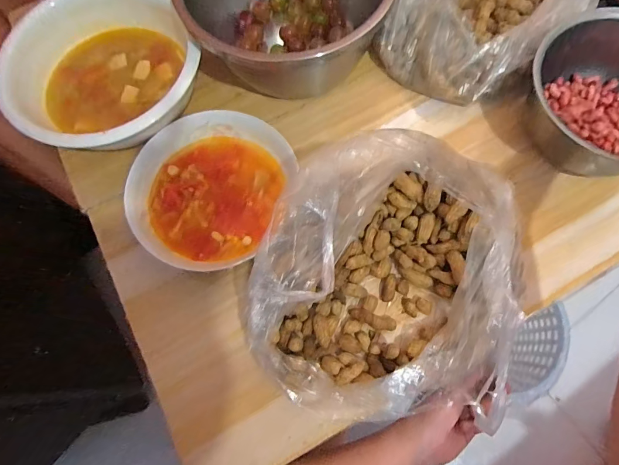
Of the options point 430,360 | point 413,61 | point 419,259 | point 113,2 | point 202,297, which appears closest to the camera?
point 430,360

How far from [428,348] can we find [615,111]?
1.168 ft

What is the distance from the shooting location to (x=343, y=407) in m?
0.332

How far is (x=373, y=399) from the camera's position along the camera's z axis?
1.070ft

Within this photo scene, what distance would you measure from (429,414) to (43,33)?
23.54 inches

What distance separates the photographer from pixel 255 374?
0.361 m

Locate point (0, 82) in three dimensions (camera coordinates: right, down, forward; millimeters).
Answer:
(-320, -154, 412)

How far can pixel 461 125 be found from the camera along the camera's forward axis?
0.436 meters

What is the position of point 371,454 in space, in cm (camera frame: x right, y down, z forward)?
(6.1, 21.7, 33.7)

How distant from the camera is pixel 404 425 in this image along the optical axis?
34.2 centimetres

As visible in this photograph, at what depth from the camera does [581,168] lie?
381 millimetres

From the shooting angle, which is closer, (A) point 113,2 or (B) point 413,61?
(B) point 413,61

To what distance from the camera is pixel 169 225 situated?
40.9 cm

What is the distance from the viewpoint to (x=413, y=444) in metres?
0.329

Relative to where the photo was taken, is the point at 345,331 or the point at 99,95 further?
the point at 99,95

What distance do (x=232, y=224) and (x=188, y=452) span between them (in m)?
0.228

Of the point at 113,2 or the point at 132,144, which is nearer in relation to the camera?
the point at 132,144

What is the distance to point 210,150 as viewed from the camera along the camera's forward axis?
430mm

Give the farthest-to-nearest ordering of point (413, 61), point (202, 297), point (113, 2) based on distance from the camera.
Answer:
point (113, 2) > point (413, 61) > point (202, 297)

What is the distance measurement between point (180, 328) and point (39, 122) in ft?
0.916

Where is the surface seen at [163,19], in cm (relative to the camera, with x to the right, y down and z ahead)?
(-18.6, -27.3, 50.0)

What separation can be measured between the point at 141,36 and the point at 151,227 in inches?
9.74

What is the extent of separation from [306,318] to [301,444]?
11.9cm
